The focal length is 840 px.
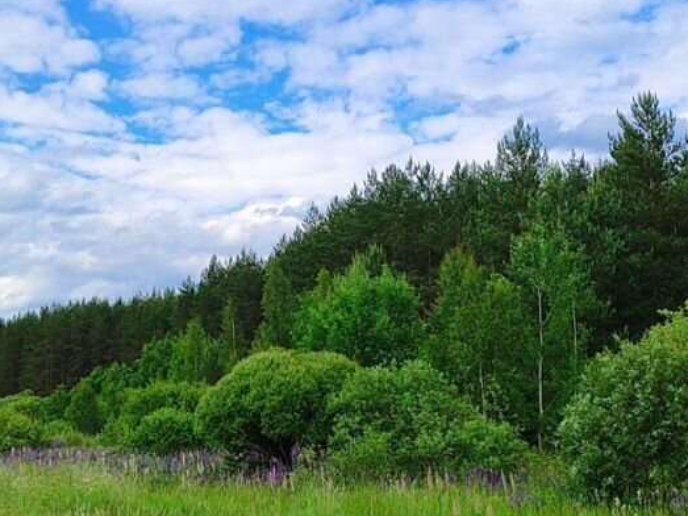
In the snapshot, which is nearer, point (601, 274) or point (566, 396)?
point (566, 396)

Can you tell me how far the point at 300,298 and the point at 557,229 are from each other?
695 inches

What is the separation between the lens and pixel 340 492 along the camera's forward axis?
10148 millimetres

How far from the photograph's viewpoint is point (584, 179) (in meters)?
39.2

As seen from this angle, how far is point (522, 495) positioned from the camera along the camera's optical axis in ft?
31.8

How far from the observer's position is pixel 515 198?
39993 millimetres

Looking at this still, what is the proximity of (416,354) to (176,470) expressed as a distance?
710 inches

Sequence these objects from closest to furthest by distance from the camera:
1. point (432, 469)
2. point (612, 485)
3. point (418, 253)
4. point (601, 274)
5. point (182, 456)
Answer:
point (612, 485) < point (432, 469) < point (182, 456) < point (601, 274) < point (418, 253)

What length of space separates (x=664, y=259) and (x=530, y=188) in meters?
8.02

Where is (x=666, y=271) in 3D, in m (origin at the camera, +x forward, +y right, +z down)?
(33.44, 12.53, 0.65)

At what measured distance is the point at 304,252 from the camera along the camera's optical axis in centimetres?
5298

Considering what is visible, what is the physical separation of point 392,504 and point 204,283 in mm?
56251

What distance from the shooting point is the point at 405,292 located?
109 ft

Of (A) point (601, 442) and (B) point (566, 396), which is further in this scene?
(B) point (566, 396)

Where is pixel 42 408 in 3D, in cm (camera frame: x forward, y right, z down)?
(4483, -1642, 828)

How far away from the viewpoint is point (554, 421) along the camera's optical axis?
25.0 meters

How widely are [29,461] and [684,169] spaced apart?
28.6 m

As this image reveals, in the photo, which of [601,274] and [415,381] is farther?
[601,274]

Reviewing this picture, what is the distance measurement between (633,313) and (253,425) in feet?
74.3

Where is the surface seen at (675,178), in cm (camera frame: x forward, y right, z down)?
(3531, 1347, -311)

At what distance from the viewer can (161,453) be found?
16.2 meters

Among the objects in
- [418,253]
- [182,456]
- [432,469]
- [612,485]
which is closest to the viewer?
[612,485]

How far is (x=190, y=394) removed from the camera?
67.6 feet
